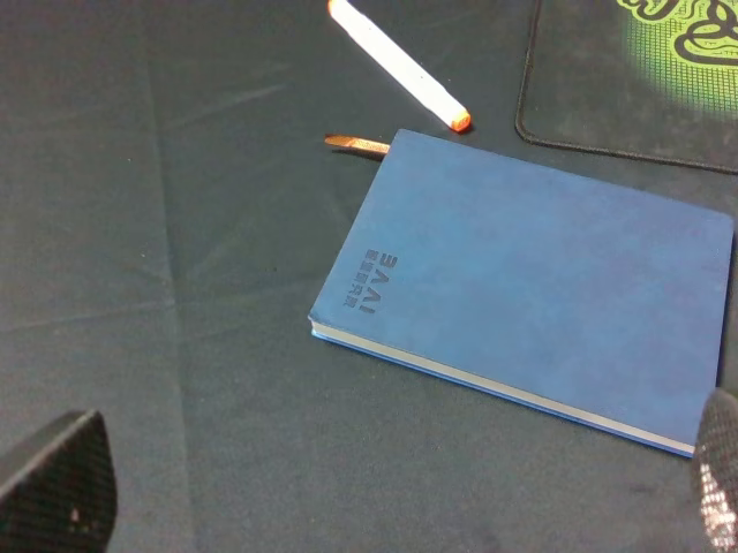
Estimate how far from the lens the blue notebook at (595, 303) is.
14.9 inches
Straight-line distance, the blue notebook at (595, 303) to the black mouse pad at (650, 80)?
8.0 inches
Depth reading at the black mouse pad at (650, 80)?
19.3 inches
